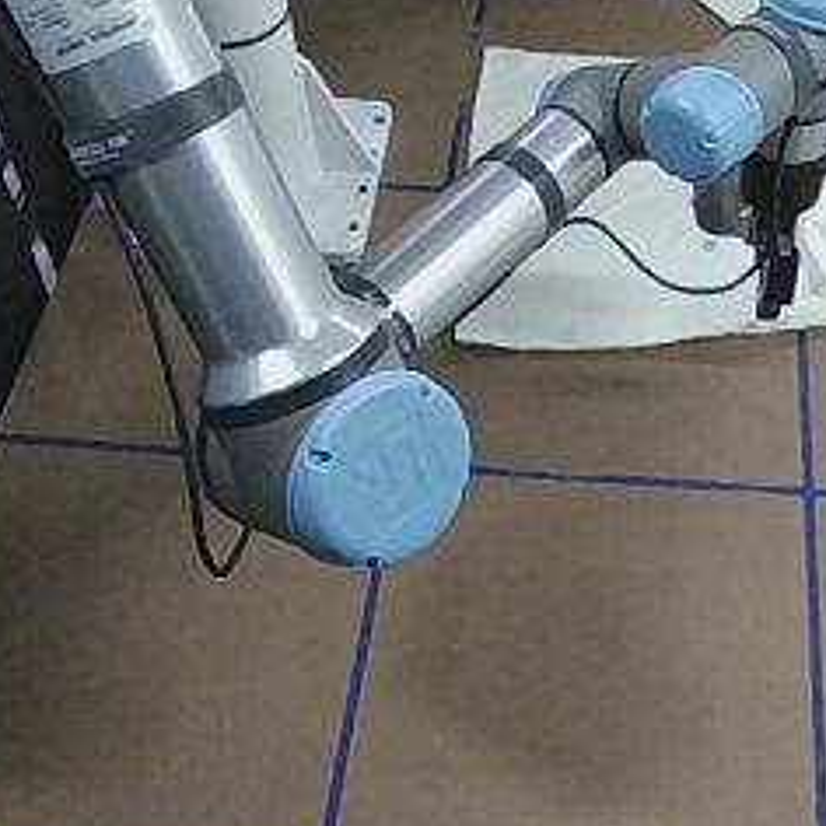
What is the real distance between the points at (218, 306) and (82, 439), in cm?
65.1
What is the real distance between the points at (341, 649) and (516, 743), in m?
0.181
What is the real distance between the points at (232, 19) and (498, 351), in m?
0.411
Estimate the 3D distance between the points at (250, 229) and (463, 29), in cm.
108.5
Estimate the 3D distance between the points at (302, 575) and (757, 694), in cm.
42.4
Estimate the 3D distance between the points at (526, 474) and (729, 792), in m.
0.370
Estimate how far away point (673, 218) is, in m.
1.446
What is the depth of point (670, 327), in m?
1.353
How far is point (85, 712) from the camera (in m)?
1.102
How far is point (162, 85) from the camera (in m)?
0.633
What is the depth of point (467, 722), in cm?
109.7
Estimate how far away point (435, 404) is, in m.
0.733
